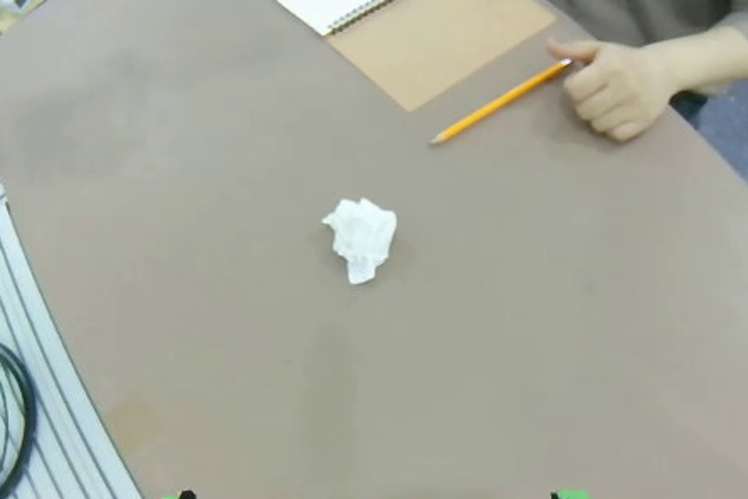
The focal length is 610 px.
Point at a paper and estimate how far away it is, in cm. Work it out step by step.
Position in the image: (363, 229)
Opposite edges: (336, 250), (396, 220)
Apparent span = √((396 − 336)² + (250 − 220)²) = 67 px
Physical span ≈ 5.4 cm
Distance from the camera = focal length × physical span ÷ apparent span = 610 × 5.4 ÷ 67 = 49.2 cm
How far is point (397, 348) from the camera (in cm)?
47.4
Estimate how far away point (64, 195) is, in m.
0.543
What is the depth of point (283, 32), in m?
0.584
